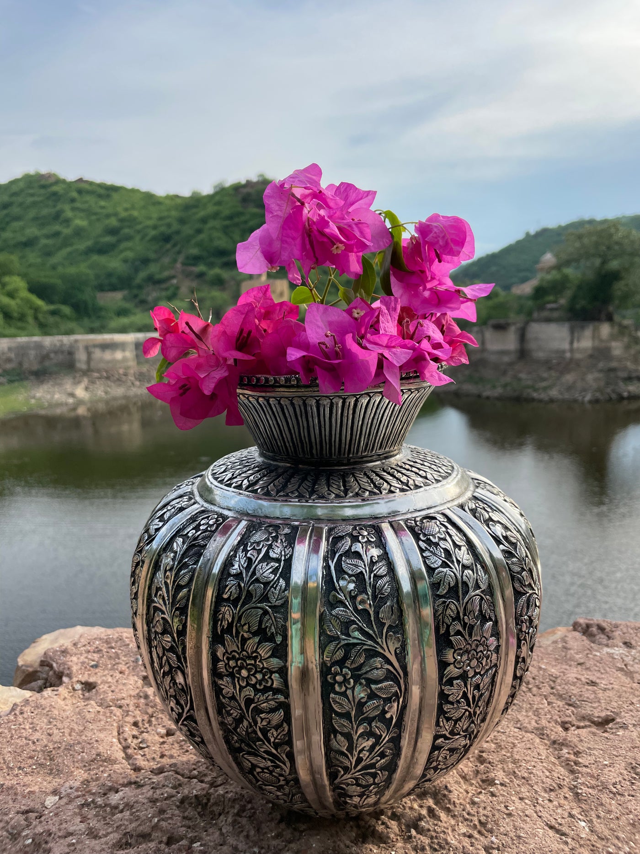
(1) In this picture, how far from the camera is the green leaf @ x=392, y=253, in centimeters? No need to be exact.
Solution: 55 centimeters
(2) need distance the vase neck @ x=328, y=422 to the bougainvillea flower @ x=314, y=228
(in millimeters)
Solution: 122 millimeters
